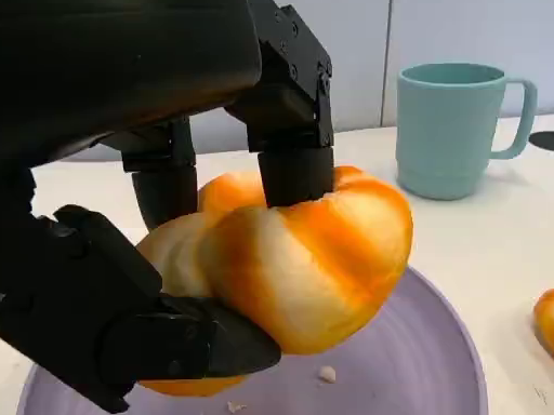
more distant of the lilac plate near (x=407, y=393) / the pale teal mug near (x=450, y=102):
the pale teal mug
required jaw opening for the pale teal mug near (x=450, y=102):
109 millimetres
